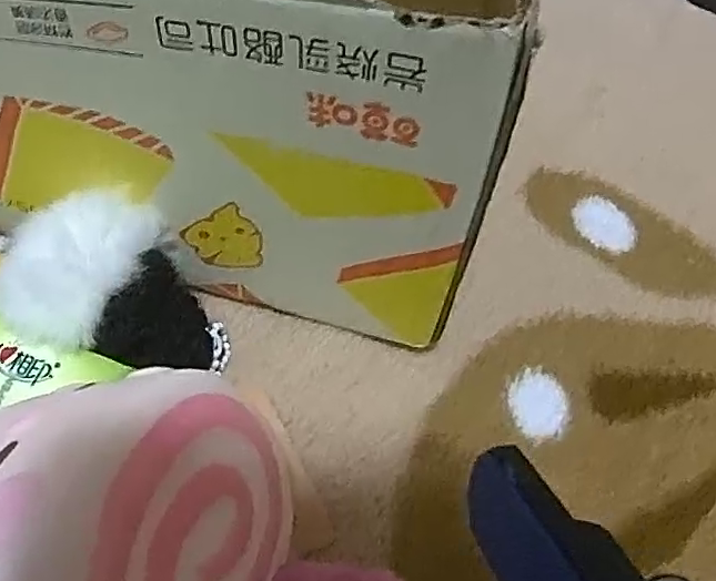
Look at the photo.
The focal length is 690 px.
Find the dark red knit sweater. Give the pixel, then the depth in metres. This image doesn't seem to have a dark red knit sweater in it.
Where in the image do you see the swirl plush, and how far from the camera (in metres)? (116, 570), 0.09 m
Find the depth of the point at (624, 562). No need to be exact. roughly 0.08 m
How far away does the point at (493, 202) sit from the point where this was shot? No need to be exact. roughly 0.25 m
Give a pixel on the cardboard box, and its distance along the optical axis in metres. (165, 82), 0.14 m
